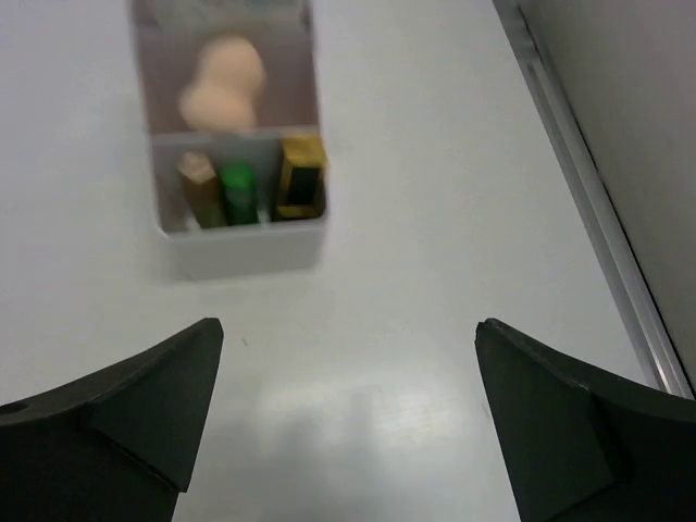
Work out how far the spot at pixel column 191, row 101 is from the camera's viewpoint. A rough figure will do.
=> It's about 9 in away.
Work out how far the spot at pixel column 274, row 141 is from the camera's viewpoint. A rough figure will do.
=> It's about 9 in away.
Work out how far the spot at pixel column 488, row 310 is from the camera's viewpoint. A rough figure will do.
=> It's about 12 in away.
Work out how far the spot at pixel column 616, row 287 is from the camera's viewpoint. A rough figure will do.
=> It's about 13 in away.
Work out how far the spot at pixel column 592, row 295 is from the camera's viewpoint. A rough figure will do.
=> It's about 13 in away.
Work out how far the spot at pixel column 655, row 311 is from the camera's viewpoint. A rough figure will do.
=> It's about 14 in away.
